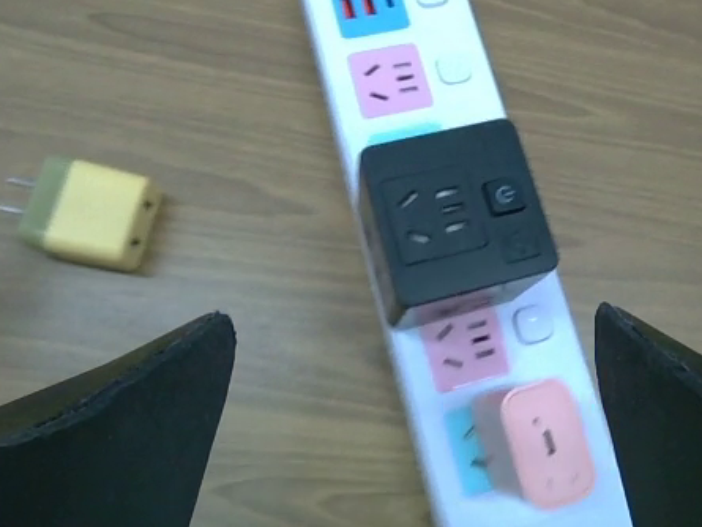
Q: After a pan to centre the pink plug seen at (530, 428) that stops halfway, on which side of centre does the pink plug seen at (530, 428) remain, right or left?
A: Right
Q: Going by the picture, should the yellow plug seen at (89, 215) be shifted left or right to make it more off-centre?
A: Left
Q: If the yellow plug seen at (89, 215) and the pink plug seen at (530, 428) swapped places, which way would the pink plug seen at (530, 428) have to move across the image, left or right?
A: Left
